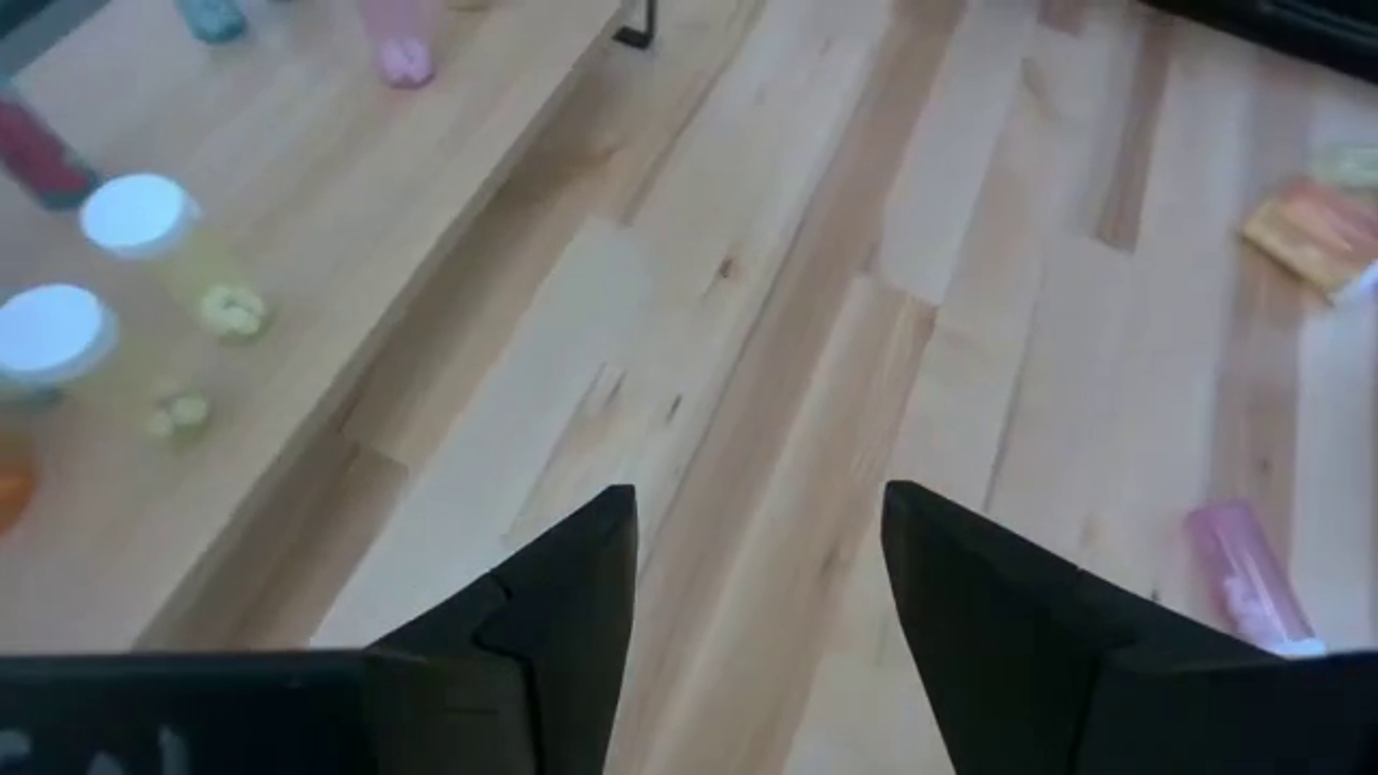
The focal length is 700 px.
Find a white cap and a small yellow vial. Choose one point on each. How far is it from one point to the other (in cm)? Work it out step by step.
White cap: at (59, 326), depth ≈ 18.0 cm
Small yellow vial: at (141, 214), depth ≈ 19.7 cm
Gap across the image ≈ 3.5 cm
Depth gap = 19.7 - 18.0 = 1.7 cm
Distance = √(gap across the image² + depth gap²) = √(3.5² + 1.7²) = 3.9 cm
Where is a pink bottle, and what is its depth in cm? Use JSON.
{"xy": [1256, 599], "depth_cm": 28.8}
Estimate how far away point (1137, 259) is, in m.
0.363
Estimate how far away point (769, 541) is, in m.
0.283
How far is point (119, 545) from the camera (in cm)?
21.5
